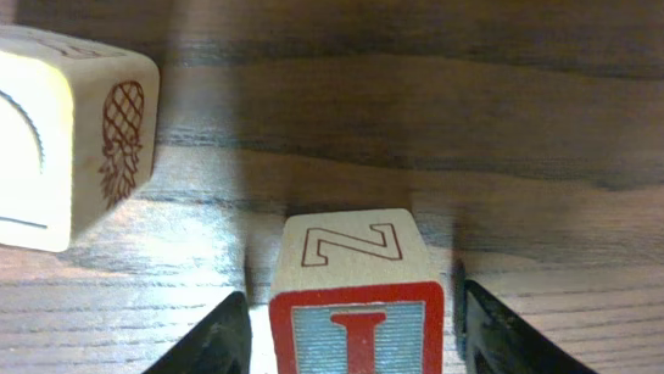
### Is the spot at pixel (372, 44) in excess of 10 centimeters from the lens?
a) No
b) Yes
a) No

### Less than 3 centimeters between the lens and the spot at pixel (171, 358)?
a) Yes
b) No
b) No

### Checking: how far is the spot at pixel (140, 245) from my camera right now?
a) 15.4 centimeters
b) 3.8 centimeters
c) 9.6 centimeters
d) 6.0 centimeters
c) 9.6 centimeters

